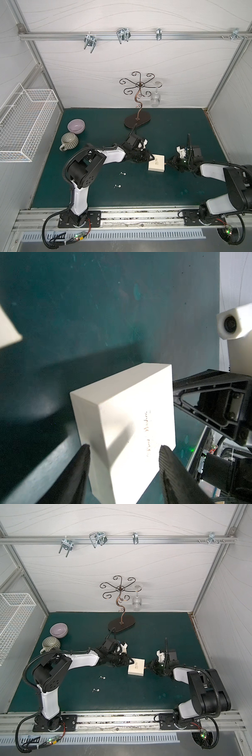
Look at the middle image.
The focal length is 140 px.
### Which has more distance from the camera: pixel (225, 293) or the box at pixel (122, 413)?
That's pixel (225, 293).

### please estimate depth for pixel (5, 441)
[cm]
Estimated at 7.9cm.

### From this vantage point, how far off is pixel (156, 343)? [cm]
Roughly 17.7cm.

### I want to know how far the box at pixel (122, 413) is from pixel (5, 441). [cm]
Roughly 6.7cm in a straight line.

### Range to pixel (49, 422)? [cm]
Pixel (49, 422) sits about 9.4cm away.

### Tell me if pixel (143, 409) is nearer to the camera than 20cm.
Yes.

